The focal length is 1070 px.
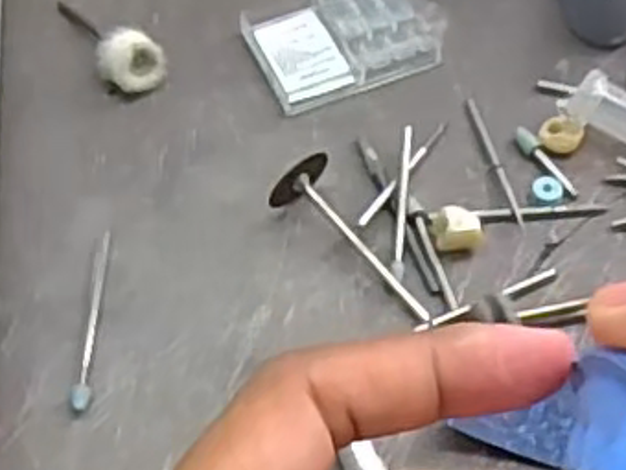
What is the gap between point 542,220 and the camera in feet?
0.823

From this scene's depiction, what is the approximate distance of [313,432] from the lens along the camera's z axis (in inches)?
6.30

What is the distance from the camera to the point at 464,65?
0.281 metres

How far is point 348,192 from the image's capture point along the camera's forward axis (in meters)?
0.259

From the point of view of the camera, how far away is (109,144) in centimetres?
27.0

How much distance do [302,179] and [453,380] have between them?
0.096m

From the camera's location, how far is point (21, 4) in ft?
0.968

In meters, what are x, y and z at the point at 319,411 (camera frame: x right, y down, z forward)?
(0.001, 0.027, 0.161)

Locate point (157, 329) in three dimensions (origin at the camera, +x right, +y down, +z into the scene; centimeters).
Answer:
(-3.5, 2.1, 24.0)

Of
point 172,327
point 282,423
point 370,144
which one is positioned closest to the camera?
point 282,423

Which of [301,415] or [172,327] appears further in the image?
[172,327]

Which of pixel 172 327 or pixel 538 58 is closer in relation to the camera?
pixel 172 327

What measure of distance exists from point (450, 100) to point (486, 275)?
52mm

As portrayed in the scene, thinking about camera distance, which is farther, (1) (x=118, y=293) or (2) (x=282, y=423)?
(1) (x=118, y=293)

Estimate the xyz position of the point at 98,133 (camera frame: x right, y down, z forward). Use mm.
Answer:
(-54, -25, 272)

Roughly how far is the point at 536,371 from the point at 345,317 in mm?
78

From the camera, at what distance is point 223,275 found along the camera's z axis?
0.247 metres

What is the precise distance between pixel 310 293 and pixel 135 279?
4.1 cm

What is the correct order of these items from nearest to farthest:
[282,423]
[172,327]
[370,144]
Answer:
[282,423] → [172,327] → [370,144]

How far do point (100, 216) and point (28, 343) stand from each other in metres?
0.036

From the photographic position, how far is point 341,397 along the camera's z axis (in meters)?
0.162

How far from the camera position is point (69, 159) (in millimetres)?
267

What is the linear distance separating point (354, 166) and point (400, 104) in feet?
0.077
